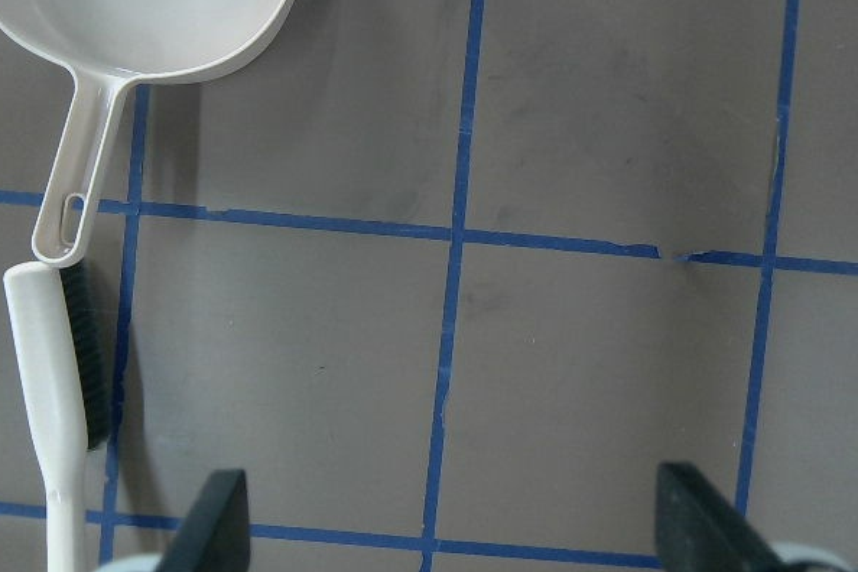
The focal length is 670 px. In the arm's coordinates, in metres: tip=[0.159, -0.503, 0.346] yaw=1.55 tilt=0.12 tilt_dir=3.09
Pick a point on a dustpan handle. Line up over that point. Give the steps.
Dustpan handle: at (83, 158)
Where the gripper would land: (415, 327)
Offset right in the image ≈ -0.226 m
Offset up in the image ≈ 0.124 m
Image right, in the arm's axes = (cos(yaw), sin(yaw)) = (cos(1.55), sin(1.55)) = (0.021, 1.000)
Image up, in the arm's axes = (-sin(yaw), cos(yaw)) = (-1.000, 0.021)
Move = offset right × image right + offset up × image up = -0.226 × (0.021, 1.000) + 0.124 × (-1.000, 0.021) = (-0.129, -0.223) m
New position = tip + move = (0.159, -0.503) + (-0.129, -0.223) = (0.030, -0.726) m
Distance to move = √((-0.129)² + (-0.223)²) = 0.258 m
Lined up already (within 0.02 m)? 0.258 ≥ 0.02, so no
